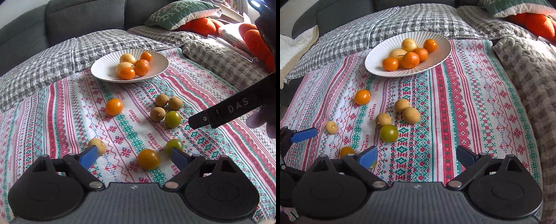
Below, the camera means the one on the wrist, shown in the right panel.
- What's the distance between the green tomato at pixel column 389, row 133 and the white ribbed plate at pixel column 376, row 63, in mm?
- Around 189 millimeters.
- Which sits in front relative to the camera, the orange tomato at pixel column 362, row 97 or the grey checked quilt at pixel column 400, row 18?
- The orange tomato.
- The green tomato at pixel column 389, row 133: how wide, in mm?
- Around 30 millimeters.
- Can you estimate how far the grey checked quilt at pixel column 400, row 18 is from the orange tomato at pixel column 362, row 97, in mm?
- Around 363 millimeters.
- Out of the white ribbed plate at pixel column 376, row 63 and the green tomato at pixel column 389, row 133, which one is the farther away?
- The white ribbed plate.
